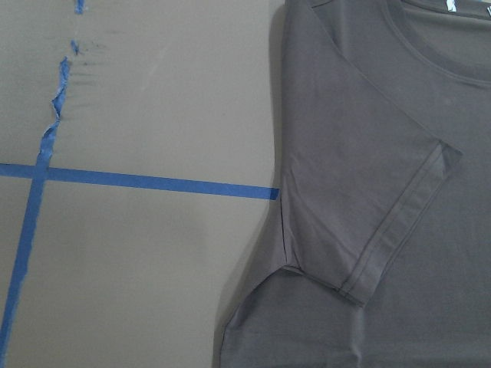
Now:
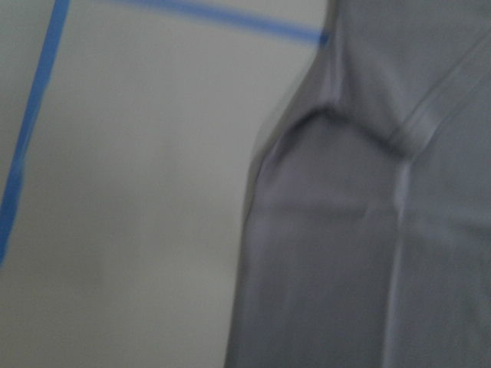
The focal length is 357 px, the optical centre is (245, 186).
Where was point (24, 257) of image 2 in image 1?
out of view
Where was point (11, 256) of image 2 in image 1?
out of view
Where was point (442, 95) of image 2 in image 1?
[385, 236]
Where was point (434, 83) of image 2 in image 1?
[376, 226]
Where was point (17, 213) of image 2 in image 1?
out of view
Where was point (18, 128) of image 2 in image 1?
out of view
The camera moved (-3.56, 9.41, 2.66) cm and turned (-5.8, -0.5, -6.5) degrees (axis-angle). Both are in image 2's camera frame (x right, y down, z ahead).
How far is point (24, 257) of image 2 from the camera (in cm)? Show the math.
Match in image 1: out of view, so can't triangulate
Depth by eye: about 22.0 cm
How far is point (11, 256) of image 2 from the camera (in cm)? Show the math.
Match in image 1: out of view, so can't triangulate
Depth by eye: about 22.2 cm
